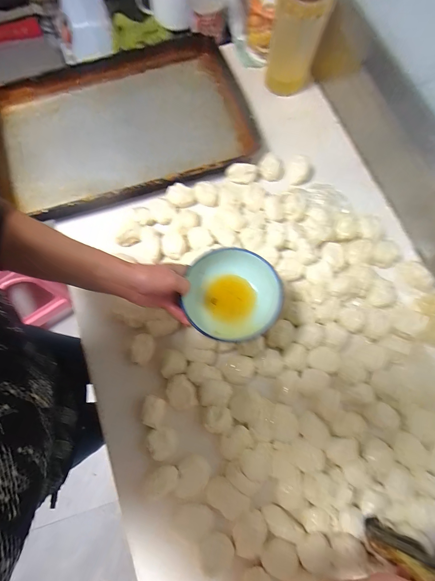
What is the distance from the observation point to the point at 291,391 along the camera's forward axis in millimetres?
488

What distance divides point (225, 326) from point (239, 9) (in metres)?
0.814

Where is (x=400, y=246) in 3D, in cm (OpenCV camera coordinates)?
(38.4, -7.7, 64.2)

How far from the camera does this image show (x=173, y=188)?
2.166 ft

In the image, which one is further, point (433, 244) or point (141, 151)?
point (141, 151)

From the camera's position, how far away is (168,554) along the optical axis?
1.140 ft

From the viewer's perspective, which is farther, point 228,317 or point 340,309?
point 340,309

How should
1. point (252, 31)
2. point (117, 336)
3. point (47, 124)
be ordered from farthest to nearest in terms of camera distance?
point (252, 31) > point (47, 124) > point (117, 336)

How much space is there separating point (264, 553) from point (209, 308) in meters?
0.414

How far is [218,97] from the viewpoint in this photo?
0.827m

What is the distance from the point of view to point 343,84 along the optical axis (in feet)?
2.480

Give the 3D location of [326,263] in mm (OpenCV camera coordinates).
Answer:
(224, -41, 611)

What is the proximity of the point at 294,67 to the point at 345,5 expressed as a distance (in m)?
0.148

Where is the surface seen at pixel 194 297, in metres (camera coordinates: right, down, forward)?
(-0.044, 0.023, 0.485)

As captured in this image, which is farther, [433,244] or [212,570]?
[433,244]

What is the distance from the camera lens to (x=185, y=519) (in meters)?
0.387

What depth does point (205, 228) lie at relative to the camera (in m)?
0.630

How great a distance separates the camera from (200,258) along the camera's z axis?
1.567ft

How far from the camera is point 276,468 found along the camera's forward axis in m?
0.425

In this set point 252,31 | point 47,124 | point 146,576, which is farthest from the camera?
point 252,31

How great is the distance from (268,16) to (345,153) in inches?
13.80

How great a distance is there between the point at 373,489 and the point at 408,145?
2.207 ft

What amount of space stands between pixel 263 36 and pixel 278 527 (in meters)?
1.078
